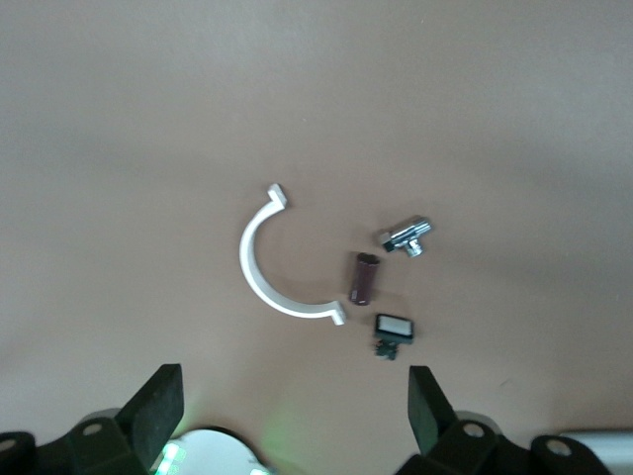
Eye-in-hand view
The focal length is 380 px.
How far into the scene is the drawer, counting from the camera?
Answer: I can't tell, because I don't see any drawer.
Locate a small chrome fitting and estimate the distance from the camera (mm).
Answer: (407,237), 450 millimeters
